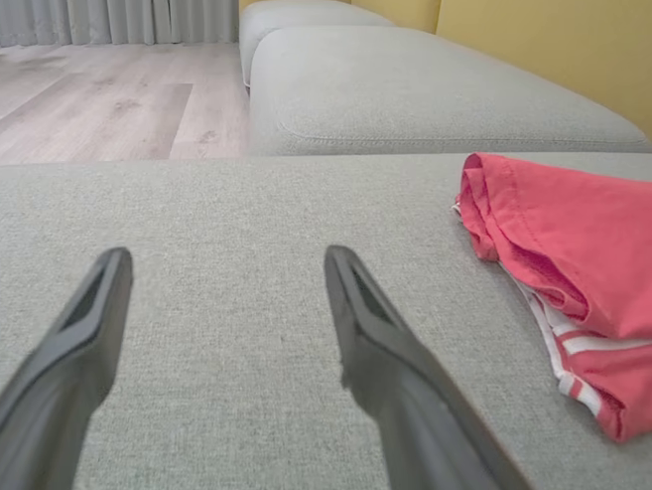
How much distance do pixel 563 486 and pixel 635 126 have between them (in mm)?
731

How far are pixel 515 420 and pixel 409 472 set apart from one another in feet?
0.559

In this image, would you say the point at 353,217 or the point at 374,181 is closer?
the point at 353,217

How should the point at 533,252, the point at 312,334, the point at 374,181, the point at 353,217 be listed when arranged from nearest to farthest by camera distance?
the point at 312,334 → the point at 533,252 → the point at 353,217 → the point at 374,181

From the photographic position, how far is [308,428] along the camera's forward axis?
206 mm

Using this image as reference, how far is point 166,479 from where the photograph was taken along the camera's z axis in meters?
0.180

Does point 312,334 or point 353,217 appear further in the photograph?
point 353,217

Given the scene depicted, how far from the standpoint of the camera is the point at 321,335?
25.0 centimetres

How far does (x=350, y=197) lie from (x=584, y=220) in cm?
14.9

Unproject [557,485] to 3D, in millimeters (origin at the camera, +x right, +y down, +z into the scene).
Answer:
(85, 90, 204)

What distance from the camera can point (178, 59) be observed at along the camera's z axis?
9.312ft

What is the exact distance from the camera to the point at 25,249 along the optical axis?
0.289 metres

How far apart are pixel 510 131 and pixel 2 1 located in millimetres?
3774

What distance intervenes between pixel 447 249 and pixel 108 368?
27.0 cm

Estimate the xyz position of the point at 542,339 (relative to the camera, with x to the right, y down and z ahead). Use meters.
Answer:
(0.104, 0.046, 0.265)

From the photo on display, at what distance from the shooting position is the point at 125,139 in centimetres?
155.6

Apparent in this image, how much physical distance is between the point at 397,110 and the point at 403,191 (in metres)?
0.357

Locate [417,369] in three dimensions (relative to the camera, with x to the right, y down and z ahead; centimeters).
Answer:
(1.3, 1.8, 7.7)

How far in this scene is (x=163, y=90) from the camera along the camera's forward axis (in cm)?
213.3

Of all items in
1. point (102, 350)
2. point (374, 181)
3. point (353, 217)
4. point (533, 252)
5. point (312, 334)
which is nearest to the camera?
point (102, 350)

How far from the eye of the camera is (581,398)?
0.226m

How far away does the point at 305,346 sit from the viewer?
0.243 meters

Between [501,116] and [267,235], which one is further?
[501,116]
